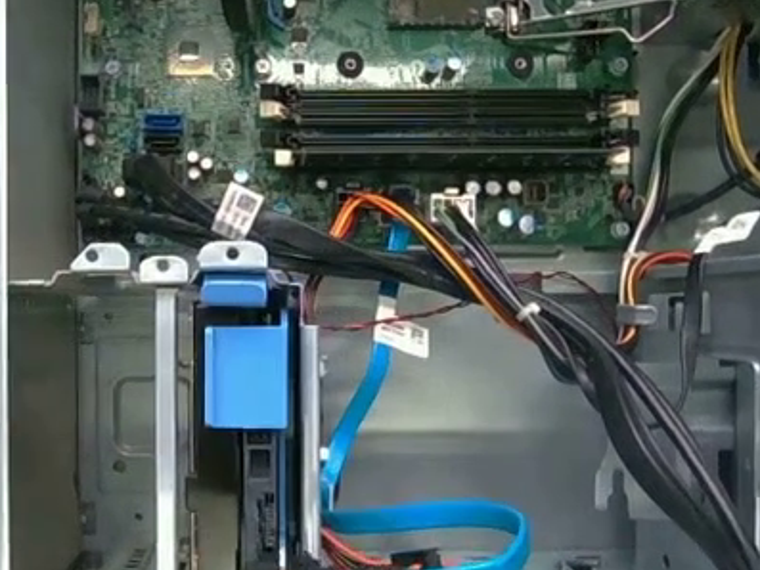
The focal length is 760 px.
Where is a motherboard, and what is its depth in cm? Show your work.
Position in the image: (297, 31)
Opposite edges: (83, 45), (634, 45)
Apparent size = 634 - 83 = 551 px
True size ≈ 24.3 cm
Depth = focal length · true size / apparent size = 760 · 24.3 / 551 = 33.5 cm
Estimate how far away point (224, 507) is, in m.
0.20
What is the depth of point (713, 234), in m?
0.27
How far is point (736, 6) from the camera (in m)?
0.30
